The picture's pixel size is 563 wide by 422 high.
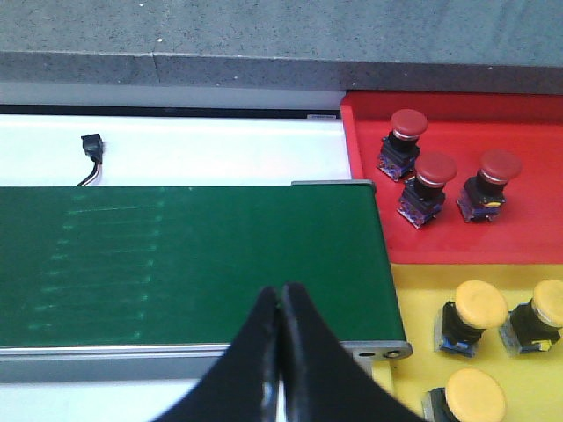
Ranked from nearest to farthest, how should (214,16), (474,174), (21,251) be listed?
(21,251)
(474,174)
(214,16)

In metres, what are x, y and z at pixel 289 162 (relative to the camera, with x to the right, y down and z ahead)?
(0.013, -0.046, 0.514)

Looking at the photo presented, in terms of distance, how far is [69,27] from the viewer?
507 millimetres

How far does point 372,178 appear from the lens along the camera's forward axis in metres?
0.496

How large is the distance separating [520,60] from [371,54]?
0.165 m

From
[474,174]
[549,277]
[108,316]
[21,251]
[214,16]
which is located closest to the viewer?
[108,316]

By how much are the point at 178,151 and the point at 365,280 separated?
288 millimetres

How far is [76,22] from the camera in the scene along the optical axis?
51.5 cm

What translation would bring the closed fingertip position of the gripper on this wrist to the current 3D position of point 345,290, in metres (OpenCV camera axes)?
(0.048, 0.037, 0.218)

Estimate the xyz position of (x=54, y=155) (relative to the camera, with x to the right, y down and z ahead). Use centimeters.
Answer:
(-26.2, -5.3, 51.1)

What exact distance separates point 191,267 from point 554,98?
0.472m

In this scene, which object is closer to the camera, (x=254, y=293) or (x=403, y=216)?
(x=254, y=293)

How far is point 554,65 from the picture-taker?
0.484m

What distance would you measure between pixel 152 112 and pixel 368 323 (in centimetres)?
39.4

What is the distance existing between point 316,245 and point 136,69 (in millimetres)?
298

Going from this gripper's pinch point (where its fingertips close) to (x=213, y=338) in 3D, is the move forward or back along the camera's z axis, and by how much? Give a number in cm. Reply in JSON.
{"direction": "forward", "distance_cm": 19.2}

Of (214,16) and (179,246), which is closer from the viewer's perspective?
(179,246)

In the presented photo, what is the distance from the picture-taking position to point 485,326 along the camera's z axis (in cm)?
31.5

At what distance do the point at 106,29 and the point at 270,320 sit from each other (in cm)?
51.3

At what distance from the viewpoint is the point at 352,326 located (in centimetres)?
31.6

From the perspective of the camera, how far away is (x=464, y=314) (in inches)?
12.54

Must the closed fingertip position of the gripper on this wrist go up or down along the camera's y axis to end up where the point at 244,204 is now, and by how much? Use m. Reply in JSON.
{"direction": "up", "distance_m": 0.029}

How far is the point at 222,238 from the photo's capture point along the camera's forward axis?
36.2 cm

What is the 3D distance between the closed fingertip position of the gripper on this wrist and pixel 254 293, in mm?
220

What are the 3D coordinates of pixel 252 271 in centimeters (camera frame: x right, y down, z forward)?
(-2.1, 5.6, 34.3)

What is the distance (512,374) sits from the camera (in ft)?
1.183
